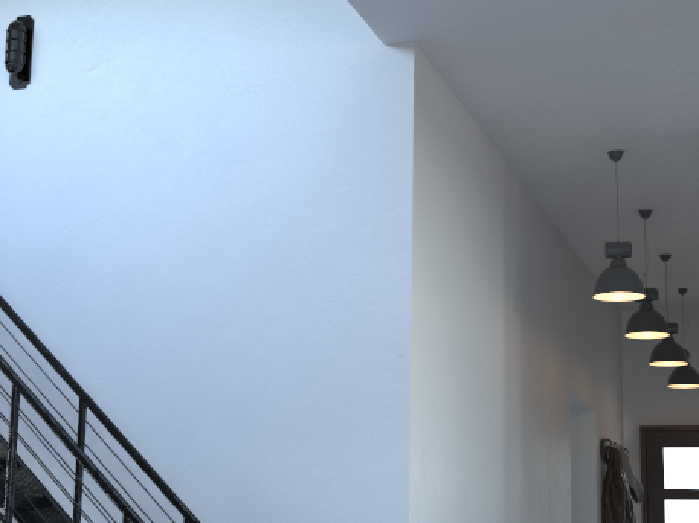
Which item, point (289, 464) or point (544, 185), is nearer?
point (289, 464)

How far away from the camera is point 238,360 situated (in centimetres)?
626

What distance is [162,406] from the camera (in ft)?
20.8

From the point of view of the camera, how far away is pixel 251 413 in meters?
6.18

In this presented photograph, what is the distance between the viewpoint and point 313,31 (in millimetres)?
6487

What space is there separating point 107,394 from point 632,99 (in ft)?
10.1

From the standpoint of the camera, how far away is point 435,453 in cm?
632

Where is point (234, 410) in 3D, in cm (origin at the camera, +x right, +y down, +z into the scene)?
(-53, 69, 621)

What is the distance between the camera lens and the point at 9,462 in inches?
218

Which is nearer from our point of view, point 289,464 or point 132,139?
point 289,464

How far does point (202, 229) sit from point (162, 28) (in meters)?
1.08

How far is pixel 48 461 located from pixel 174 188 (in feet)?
4.76

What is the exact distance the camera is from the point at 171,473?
6248mm

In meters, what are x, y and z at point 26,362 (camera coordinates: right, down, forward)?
(-1.59, 0.50, 6.62)

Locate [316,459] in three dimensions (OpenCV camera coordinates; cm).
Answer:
(-15, 89, 604)

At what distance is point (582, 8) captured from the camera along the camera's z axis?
5.89 metres

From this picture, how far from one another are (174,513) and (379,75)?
7.35 feet

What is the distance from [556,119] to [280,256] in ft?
6.43

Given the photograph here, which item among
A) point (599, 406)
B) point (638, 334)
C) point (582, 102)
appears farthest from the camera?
point (599, 406)

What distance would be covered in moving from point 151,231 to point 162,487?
1309 mm

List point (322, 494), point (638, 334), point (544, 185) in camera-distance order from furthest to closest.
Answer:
point (638, 334) > point (544, 185) > point (322, 494)

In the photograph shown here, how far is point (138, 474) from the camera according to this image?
630cm

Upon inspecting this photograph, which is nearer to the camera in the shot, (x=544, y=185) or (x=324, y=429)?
(x=324, y=429)
